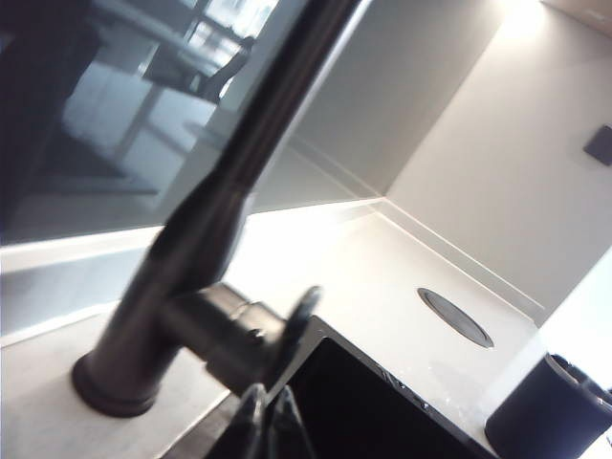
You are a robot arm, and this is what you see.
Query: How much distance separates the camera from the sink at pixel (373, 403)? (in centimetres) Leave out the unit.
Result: 41.7
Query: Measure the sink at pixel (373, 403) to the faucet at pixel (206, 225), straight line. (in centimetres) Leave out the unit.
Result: 28.9
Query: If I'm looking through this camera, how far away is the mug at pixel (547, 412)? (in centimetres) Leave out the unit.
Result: 43.5
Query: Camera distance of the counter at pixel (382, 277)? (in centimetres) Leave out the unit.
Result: 78.0
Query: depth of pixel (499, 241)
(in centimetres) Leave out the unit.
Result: 127.4
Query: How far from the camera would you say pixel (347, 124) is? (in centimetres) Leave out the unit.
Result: 66.2
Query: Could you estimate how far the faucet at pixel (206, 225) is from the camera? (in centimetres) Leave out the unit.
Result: 20.7
